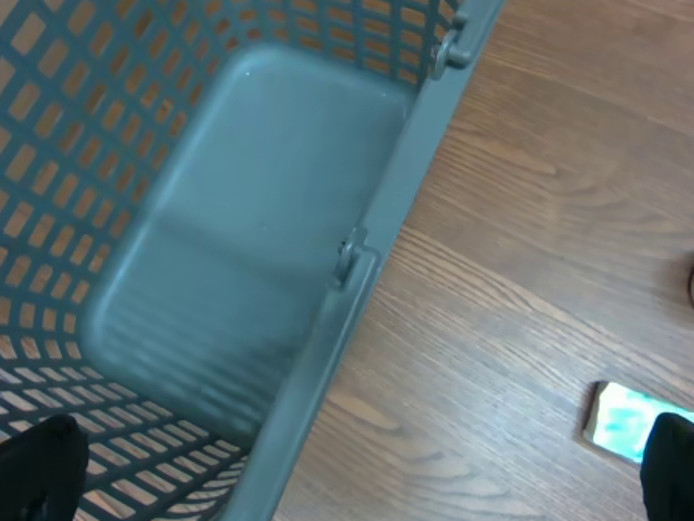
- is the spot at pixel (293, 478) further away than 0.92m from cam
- No
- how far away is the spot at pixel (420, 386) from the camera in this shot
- 0.444m.
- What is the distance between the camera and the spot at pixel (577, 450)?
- Close to 0.415m.
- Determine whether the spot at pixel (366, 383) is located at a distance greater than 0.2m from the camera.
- Yes
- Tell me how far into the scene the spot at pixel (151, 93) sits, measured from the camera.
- 0.440m or so.
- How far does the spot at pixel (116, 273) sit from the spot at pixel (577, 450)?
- About 0.440m, straight-line.
